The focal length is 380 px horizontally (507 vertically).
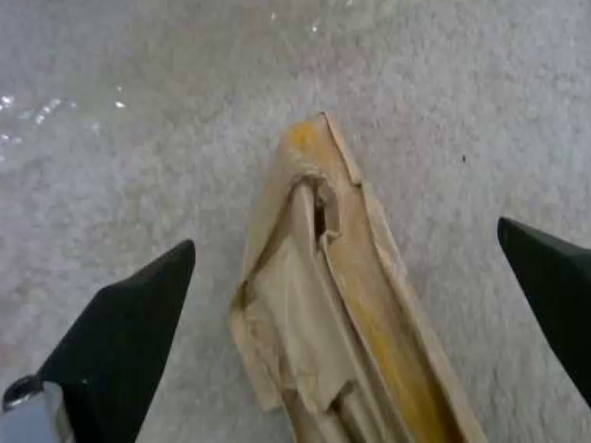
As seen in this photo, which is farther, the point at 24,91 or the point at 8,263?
the point at 24,91

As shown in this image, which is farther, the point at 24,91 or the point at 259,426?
the point at 24,91

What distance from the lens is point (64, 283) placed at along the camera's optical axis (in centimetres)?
17.4

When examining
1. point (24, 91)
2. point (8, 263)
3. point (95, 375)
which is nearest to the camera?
point (95, 375)

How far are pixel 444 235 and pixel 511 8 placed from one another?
13.7 cm

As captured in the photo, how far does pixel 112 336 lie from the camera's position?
84 millimetres

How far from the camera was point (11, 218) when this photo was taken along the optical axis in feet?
0.607

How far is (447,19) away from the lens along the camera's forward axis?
0.751ft

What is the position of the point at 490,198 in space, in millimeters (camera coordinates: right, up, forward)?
(98, 9, 186)

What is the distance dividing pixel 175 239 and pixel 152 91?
0.070 m

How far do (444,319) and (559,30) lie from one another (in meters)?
0.168

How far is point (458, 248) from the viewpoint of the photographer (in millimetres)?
178

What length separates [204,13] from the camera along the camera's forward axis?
0.231 meters

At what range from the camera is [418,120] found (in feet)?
0.664

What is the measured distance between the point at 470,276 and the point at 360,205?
0.059 m

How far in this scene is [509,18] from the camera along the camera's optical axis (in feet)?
0.752

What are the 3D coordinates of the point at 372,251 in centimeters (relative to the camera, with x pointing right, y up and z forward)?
(3.1, -0.9, 15.3)
